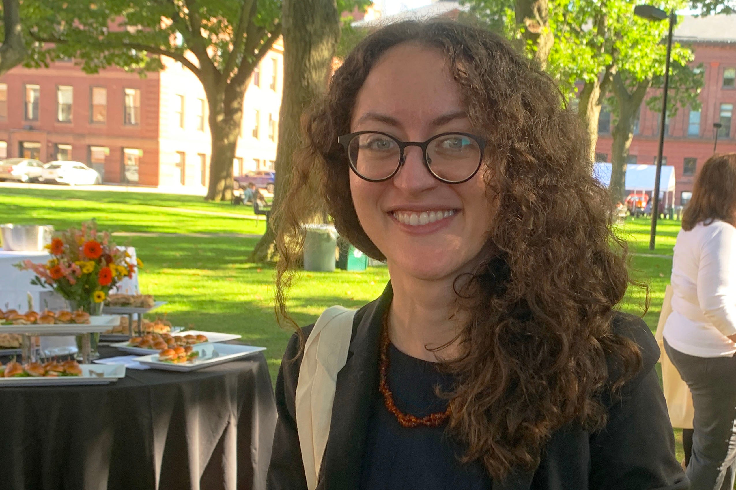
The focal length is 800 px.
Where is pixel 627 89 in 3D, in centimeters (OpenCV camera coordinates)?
(1343, -806, 4131)

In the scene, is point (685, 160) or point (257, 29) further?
point (685, 160)

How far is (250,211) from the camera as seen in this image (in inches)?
1223

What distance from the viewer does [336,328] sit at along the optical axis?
2061mm

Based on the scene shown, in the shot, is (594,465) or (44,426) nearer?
(594,465)

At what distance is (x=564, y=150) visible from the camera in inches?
72.1

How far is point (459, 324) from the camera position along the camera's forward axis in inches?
73.7

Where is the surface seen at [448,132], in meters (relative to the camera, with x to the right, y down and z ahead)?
(0.18, -0.25, 1.76)

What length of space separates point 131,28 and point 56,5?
74.2ft

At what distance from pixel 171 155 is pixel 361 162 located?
54.1 m

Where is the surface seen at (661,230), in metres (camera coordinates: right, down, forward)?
(12.33, -0.61, 33.66)

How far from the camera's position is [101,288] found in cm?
429

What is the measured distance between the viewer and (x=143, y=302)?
4629 mm

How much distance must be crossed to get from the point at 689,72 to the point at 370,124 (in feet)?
128

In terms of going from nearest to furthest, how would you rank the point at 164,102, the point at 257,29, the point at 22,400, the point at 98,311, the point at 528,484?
1. the point at 528,484
2. the point at 22,400
3. the point at 98,311
4. the point at 257,29
5. the point at 164,102

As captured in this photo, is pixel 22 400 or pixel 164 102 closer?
pixel 22 400

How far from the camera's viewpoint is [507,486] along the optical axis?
64.0 inches

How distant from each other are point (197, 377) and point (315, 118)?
80.1 inches

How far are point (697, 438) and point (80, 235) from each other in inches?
139

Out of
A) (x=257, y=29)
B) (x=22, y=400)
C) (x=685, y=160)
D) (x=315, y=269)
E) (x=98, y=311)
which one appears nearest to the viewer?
(x=22, y=400)

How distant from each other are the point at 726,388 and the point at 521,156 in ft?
10.3

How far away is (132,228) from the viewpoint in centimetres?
2028

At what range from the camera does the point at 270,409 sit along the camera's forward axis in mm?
4281
